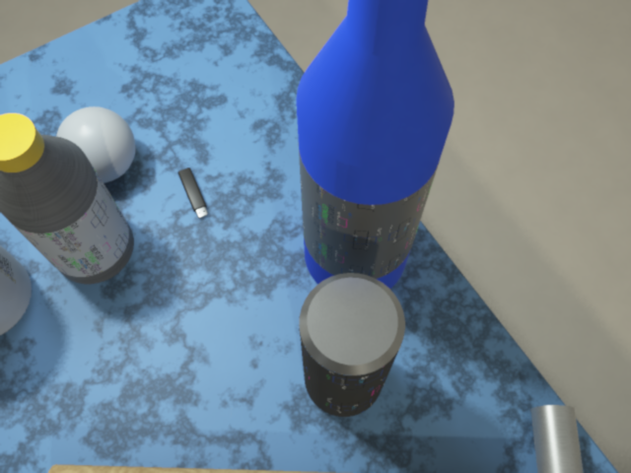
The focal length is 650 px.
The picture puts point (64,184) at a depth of 38 centimeters.
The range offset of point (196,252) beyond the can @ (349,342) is 17 centimeters.
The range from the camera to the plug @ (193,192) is 50 centimeters.
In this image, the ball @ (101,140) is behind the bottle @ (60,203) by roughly 8 centimeters.
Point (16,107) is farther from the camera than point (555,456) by 14 centimeters.
